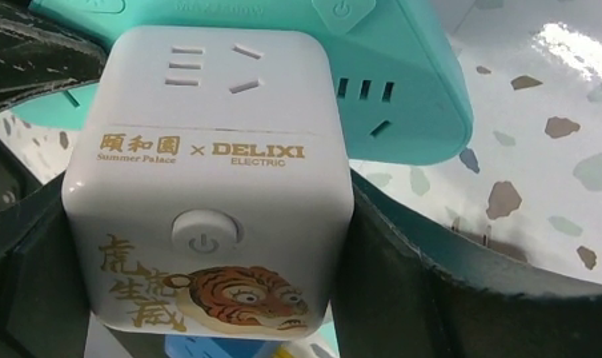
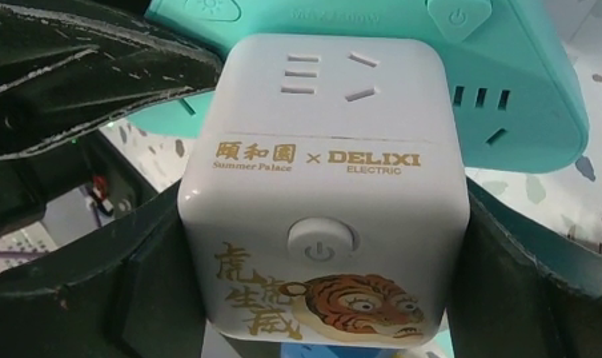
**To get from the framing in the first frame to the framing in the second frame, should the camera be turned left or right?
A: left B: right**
A

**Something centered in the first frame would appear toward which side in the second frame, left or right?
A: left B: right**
B

